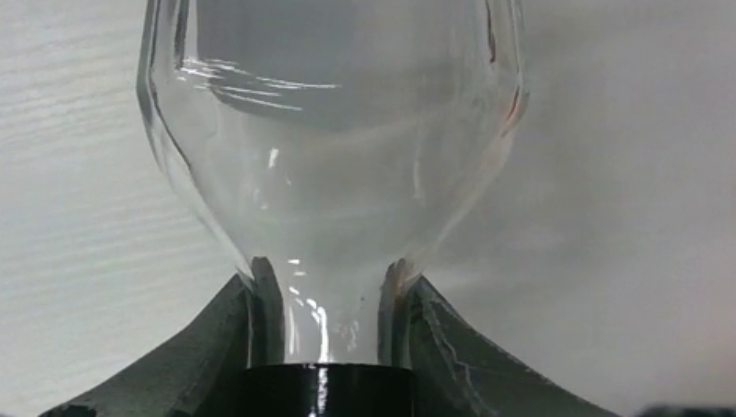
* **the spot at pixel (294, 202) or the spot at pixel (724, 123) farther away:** spot at pixel (724, 123)
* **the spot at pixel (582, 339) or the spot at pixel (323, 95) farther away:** spot at pixel (582, 339)
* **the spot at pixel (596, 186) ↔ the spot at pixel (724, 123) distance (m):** 0.046
